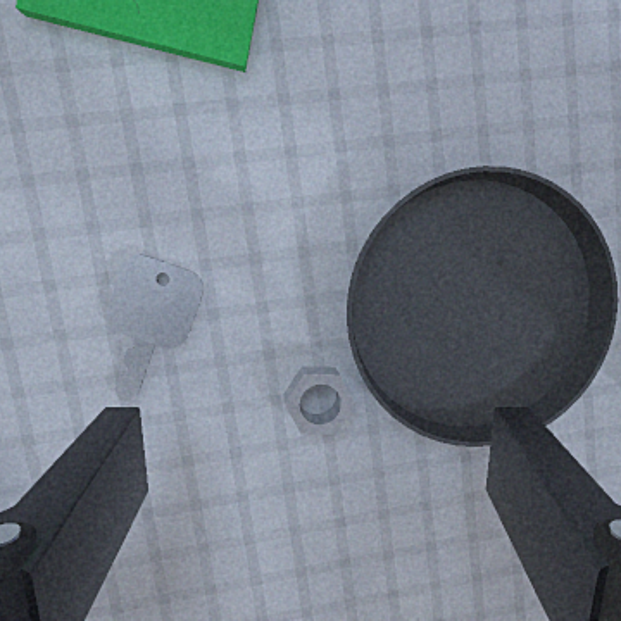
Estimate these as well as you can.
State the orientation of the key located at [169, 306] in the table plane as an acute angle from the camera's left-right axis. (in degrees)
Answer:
70
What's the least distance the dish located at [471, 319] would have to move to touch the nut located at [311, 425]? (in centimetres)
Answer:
0.6
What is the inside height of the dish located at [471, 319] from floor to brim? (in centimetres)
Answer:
1.0
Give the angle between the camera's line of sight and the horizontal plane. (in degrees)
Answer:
80
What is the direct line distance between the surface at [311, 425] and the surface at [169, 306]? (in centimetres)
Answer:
5.7
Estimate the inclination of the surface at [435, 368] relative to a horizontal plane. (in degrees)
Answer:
0
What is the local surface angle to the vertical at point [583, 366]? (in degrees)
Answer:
10
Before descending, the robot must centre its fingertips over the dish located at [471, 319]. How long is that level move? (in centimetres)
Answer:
6.2
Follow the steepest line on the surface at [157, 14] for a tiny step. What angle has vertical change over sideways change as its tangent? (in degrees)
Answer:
0
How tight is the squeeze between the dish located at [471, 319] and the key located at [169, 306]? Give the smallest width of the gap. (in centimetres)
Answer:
4.4
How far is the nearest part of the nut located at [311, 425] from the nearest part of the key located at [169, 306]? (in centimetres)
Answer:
3.6
